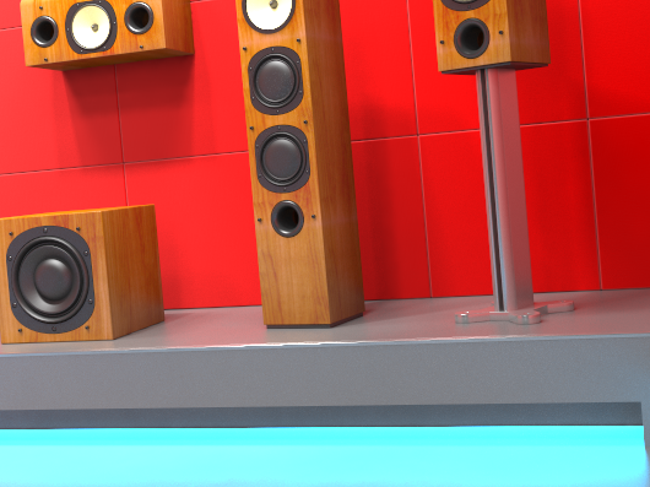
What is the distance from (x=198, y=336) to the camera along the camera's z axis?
115 inches

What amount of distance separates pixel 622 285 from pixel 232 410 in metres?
1.19

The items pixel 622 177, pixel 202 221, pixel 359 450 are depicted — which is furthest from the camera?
pixel 202 221

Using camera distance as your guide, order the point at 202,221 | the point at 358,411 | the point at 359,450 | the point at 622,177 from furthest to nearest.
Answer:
the point at 202,221, the point at 622,177, the point at 358,411, the point at 359,450

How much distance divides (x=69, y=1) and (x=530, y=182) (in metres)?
1.53

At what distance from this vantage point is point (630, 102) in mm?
3151

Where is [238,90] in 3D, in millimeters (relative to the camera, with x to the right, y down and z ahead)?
(-278, -493, 3474)

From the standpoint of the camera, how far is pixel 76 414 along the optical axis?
10.1 feet

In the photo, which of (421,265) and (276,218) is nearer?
(276,218)

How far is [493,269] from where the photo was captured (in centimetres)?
279

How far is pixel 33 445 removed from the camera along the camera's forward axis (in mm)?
2895

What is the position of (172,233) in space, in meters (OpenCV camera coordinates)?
(-0.51, -0.03, 3.58)

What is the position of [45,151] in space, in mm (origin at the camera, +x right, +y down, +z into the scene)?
(-958, -316, 3684)

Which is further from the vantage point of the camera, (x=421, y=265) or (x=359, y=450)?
(x=421, y=265)

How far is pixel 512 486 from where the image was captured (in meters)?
2.23

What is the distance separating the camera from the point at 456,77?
10.8ft

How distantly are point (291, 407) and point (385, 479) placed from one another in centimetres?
59

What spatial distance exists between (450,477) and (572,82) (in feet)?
4.50

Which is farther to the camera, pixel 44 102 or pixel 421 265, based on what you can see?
pixel 44 102

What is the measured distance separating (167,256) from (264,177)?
0.79m

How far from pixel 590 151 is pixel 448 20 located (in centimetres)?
71

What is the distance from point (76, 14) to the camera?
132 inches

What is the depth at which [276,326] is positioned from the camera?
297 centimetres
